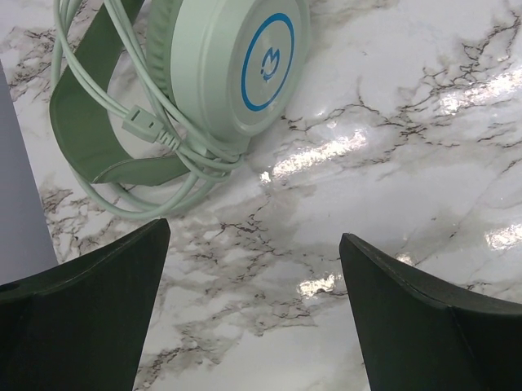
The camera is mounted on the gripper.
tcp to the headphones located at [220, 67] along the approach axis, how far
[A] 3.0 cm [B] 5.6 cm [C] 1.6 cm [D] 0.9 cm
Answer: [B] 5.6 cm
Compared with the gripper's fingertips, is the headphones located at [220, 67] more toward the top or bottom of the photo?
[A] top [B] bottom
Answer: [A] top
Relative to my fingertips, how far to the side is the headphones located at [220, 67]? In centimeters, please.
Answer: 1.3 cm to the left
